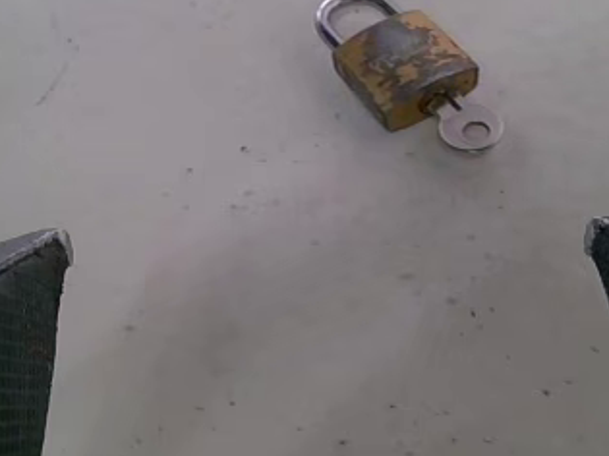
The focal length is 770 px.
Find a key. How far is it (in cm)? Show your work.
Position in the image: (464, 122)
Opposite edges: (435, 108), (495, 142)
Size in the image = sqrt((495 - 435)^2 + (142 - 108)^2) = 69 px
Real size: about 1.5 cm
Depth = focal length * real size / size in the image = 770 * 1.5 / 69 = 16.7 cm
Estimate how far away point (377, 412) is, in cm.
12.7
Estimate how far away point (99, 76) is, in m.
0.19
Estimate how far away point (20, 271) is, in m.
0.08
